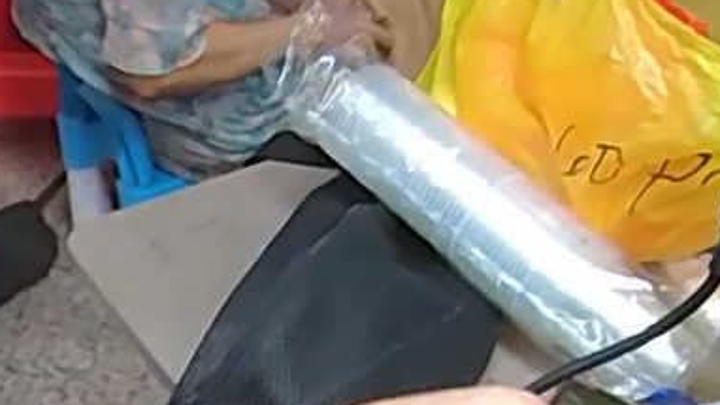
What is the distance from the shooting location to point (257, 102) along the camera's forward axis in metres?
1.290

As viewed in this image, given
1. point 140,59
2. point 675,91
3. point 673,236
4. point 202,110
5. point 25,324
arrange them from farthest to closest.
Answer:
1. point 25,324
2. point 202,110
3. point 140,59
4. point 673,236
5. point 675,91

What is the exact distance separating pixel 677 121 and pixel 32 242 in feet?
3.914

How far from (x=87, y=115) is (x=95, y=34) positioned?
27.5cm

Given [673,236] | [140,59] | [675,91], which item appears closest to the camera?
[675,91]

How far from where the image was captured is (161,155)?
1.340m

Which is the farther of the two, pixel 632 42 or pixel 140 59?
pixel 140 59

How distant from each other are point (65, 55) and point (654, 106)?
81.9cm

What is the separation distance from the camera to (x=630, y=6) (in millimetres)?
607

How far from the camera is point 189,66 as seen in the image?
1174mm

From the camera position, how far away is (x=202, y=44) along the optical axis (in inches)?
45.42

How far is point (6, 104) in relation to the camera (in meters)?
1.774

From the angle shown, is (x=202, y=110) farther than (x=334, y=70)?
Yes

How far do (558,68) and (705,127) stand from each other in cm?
8.8

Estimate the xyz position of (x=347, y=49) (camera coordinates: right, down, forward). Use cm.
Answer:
(-0.8, -9.7, 71.3)

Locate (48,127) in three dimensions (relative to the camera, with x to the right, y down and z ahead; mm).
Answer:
(-478, -116, 1748)

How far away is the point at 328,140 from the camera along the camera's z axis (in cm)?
70.4

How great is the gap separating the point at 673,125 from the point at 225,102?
0.769 metres

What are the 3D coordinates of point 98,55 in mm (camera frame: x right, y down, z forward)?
(-275, -156, 1199)

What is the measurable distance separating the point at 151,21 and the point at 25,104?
71.4 cm

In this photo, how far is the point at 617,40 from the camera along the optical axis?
1.978ft

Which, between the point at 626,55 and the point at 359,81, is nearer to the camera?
the point at 626,55

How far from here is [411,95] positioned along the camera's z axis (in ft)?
2.292
